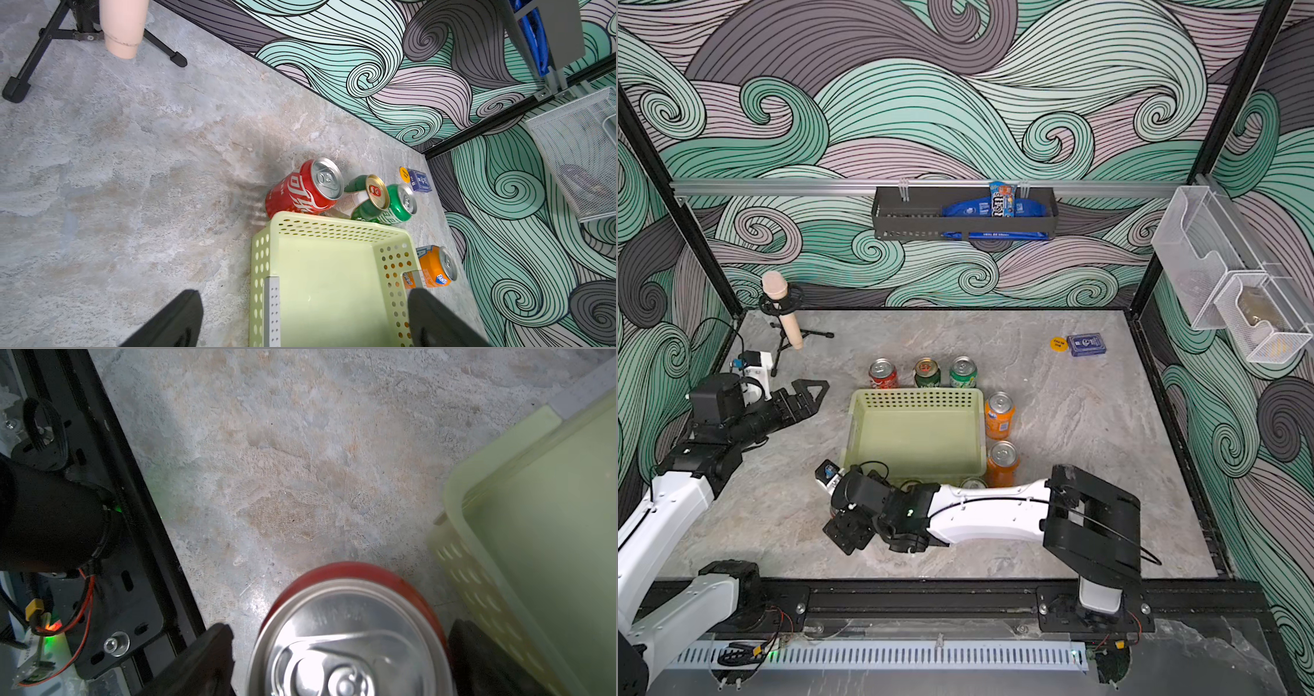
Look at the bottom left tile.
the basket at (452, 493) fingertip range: 85 millimetres
